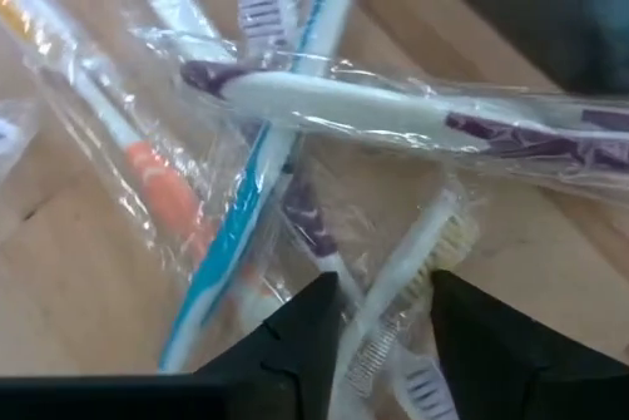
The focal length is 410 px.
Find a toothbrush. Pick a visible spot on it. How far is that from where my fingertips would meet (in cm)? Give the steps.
Where the fingertips would meet: at (395, 291), depth ≈ 10.9 cm
Toothbrush: at (491, 129), depth ≈ 9.2 cm
Ahead = object depth − fingertip depth = 9.2 − 10.9 = -1.7 cm
Right of the fingertips ≈ 2.0 cm
Down from the fingertips ≈ -3.9 cm
Total distance = √(ahead² + right² + down²) = √((-1.7)² + 2.0² + (-3.9)²) = 4.7 cm
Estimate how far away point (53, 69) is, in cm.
12.1
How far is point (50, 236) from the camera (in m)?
0.119
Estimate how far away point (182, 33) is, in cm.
11.8
